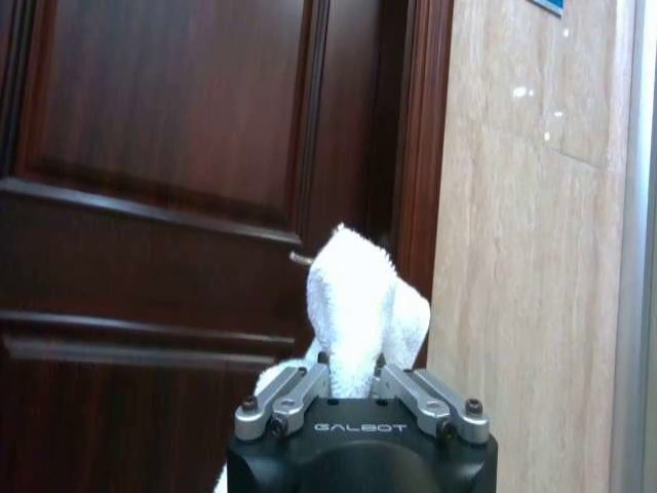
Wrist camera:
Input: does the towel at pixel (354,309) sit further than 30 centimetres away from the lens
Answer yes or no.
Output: No
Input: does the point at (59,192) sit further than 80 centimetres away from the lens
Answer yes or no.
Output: No
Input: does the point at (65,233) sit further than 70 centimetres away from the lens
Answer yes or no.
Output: No
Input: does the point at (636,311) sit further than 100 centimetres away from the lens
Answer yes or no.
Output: No
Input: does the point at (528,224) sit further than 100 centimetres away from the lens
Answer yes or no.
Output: No
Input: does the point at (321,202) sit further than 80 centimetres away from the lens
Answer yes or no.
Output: No
